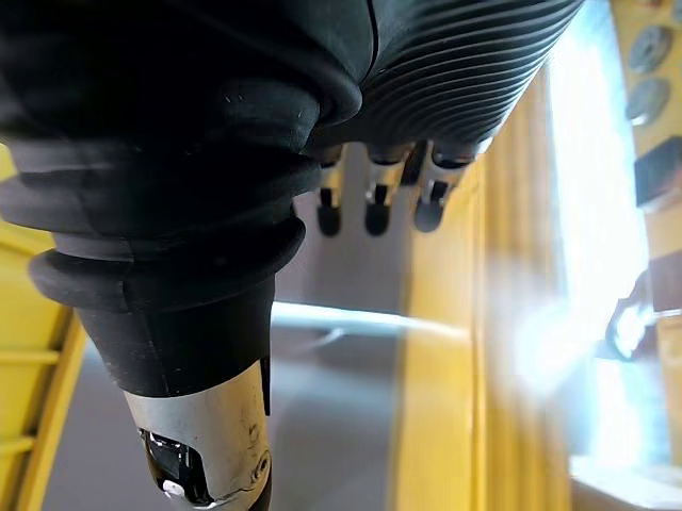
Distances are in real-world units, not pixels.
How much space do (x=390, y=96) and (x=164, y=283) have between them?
64 millimetres

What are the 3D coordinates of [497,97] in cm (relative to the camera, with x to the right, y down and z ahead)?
(4.1, -4.2, 7.9)

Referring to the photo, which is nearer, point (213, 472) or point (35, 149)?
point (35, 149)

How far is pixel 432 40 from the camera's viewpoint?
0.061m

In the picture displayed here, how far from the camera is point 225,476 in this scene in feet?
0.300

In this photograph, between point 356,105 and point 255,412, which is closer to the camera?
point 356,105

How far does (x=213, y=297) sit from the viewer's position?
67mm

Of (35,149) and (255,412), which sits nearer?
(35,149)

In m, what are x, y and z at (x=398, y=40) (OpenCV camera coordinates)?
(0.012, -0.042, 0.060)

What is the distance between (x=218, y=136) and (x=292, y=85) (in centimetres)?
1.5

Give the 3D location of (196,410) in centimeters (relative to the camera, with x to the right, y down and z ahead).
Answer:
(-3.5, 3.7, 8.5)

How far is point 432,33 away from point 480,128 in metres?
0.039

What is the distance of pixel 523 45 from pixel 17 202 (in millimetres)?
100

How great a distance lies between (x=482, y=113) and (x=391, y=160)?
51 millimetres

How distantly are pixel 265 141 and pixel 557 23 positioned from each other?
0.205 ft

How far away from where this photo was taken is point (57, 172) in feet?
0.178

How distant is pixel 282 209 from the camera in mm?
70

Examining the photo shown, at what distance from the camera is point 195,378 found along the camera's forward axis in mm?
80

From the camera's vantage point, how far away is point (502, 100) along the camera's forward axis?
0.266ft

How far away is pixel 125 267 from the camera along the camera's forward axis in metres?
0.062

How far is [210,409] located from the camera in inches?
3.40
